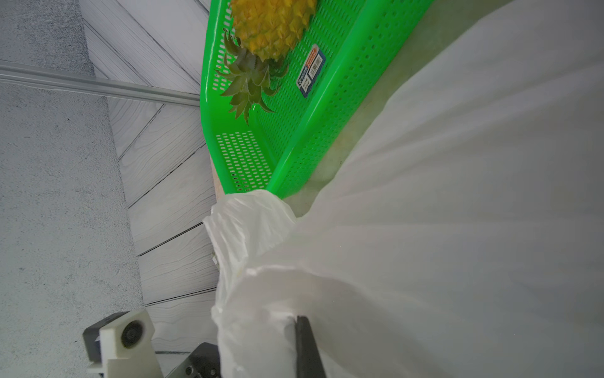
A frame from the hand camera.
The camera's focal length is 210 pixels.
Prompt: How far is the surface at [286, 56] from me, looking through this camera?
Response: about 0.315 meters

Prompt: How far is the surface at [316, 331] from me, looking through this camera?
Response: about 0.112 meters

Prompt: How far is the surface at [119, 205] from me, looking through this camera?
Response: about 0.561 meters

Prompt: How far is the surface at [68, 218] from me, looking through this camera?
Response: about 0.501 meters

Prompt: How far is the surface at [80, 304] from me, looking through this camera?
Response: about 0.498 meters

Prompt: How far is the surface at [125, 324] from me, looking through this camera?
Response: about 0.190 meters

